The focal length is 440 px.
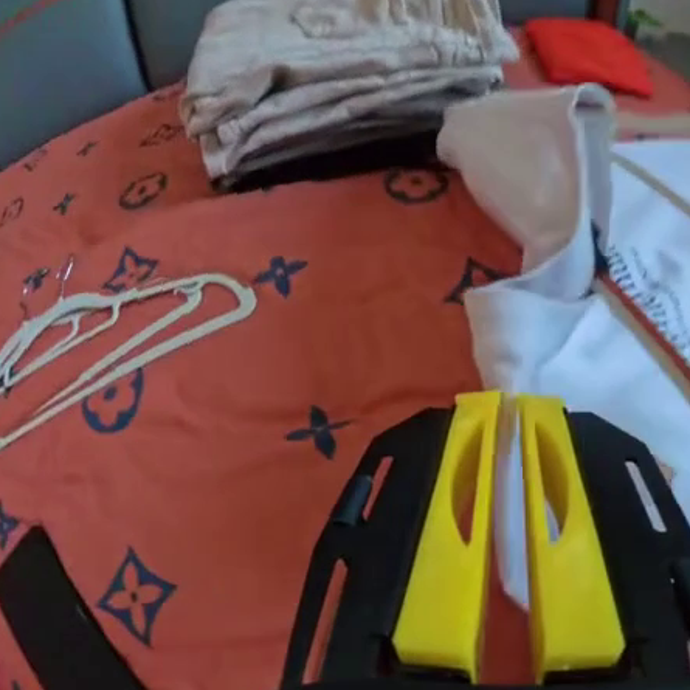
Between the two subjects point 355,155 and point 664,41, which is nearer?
point 355,155

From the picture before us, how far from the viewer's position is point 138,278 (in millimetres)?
520

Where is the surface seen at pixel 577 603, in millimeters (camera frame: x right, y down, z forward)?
(35, 42, 55)

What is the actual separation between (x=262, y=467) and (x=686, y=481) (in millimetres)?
339

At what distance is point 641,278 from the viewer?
375 millimetres

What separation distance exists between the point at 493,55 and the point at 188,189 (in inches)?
17.57

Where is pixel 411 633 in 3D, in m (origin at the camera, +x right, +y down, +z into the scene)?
(0.008, 0.046, 0.060)

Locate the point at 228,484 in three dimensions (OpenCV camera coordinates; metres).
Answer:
(-0.100, 0.110, 0.351)

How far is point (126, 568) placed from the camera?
0.328 m

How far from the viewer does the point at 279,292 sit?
457 millimetres

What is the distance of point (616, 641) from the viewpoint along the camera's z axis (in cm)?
4.7

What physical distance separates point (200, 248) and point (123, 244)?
13.8 cm

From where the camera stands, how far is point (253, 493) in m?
0.342

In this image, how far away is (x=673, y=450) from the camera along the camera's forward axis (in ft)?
0.858

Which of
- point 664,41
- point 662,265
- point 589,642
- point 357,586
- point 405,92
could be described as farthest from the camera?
point 664,41

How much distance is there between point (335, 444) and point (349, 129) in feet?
1.294

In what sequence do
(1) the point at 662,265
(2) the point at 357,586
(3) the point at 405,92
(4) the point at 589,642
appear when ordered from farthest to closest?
(3) the point at 405,92 > (1) the point at 662,265 > (2) the point at 357,586 > (4) the point at 589,642

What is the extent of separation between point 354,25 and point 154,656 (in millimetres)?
701

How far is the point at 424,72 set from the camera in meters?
0.486

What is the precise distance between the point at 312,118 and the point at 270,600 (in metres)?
0.503

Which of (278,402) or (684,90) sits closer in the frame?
(278,402)

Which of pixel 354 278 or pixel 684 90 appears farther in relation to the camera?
pixel 684 90

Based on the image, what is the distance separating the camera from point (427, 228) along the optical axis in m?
0.481
